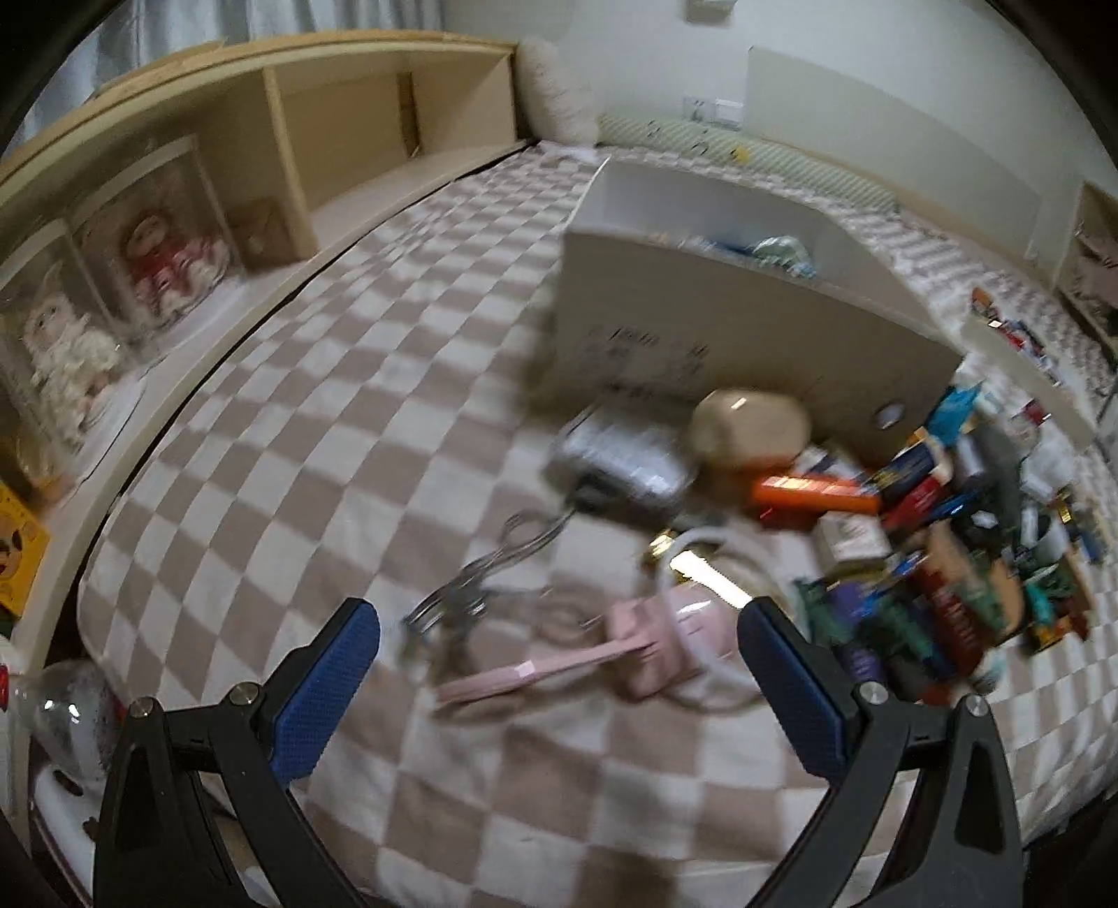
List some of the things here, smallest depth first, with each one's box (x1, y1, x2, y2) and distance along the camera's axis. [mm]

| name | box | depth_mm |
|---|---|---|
| pink plastic razor | [435, 584, 736, 704] | 155 |
| white ring | [655, 526, 788, 693] | 160 |
| silver eyelash curler | [402, 508, 574, 650] | 179 |
| small white box | [812, 512, 892, 577] | 192 |
| beige oval case | [688, 389, 811, 468] | 198 |
| orange tube | [753, 475, 881, 515] | 207 |
| white cardboard box | [545, 160, 961, 464] | 215 |

